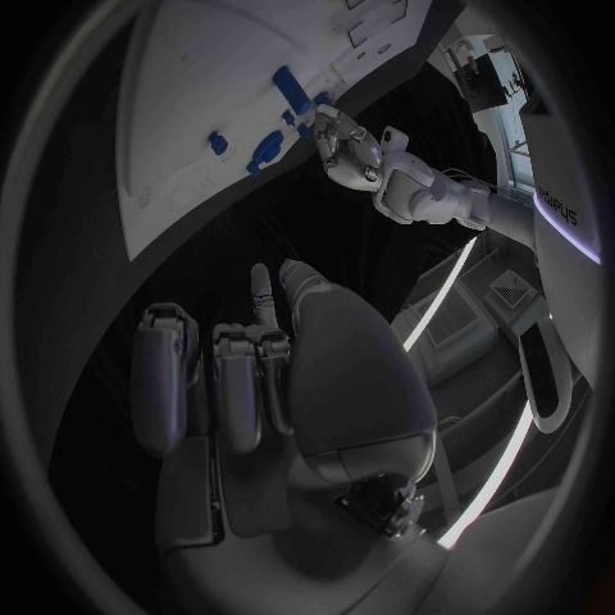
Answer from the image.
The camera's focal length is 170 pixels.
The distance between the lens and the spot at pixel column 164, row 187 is 12 centimetres.
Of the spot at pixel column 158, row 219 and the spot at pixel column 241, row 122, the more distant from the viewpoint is the spot at pixel column 158, row 219.
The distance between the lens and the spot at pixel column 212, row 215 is 32 centimetres.
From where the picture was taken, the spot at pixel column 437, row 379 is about 163 centimetres away.
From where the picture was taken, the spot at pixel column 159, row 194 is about 12 centimetres away.
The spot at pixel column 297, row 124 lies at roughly 26 centimetres from the camera.
